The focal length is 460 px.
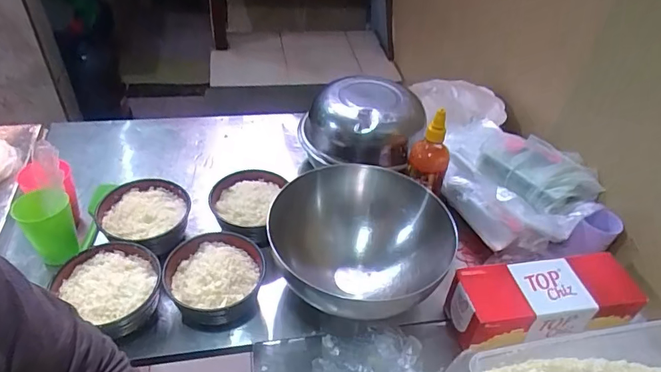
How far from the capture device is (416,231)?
71.9 centimetres

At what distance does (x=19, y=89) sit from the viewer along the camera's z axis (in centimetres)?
159.2

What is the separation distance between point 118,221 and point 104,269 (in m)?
0.09

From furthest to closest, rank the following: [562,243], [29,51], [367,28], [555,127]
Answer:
[367,28]
[29,51]
[555,127]
[562,243]

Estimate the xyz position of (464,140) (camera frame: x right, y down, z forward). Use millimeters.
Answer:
(277, -94, 946)

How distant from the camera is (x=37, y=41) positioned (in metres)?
1.56

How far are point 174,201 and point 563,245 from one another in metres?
0.65

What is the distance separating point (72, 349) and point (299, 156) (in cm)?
71.0

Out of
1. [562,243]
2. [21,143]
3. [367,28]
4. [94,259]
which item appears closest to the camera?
[94,259]

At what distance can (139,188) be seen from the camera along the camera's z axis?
31.20 inches

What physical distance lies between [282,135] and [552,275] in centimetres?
61.2

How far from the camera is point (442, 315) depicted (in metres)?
0.73

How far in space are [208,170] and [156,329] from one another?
375 millimetres

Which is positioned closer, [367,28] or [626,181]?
[626,181]

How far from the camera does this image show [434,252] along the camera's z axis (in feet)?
2.21

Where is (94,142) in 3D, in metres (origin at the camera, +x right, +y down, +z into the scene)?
(-0.508, -0.094, 0.986)

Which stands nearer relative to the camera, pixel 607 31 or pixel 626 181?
pixel 626 181

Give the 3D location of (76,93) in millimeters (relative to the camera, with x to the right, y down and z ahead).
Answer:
(-956, -348, 1730)

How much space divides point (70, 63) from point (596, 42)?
174.2 cm

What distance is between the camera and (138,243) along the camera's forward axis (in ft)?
2.27

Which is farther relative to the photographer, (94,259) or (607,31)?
(607,31)

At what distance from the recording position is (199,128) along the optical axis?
1012mm

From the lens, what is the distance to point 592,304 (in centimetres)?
63.9
